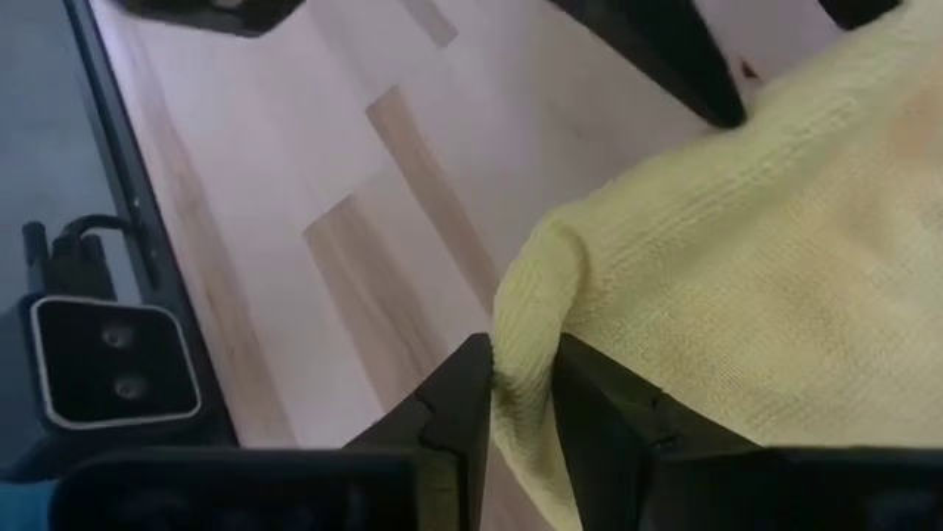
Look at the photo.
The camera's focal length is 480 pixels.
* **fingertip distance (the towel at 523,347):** 1.3 cm.
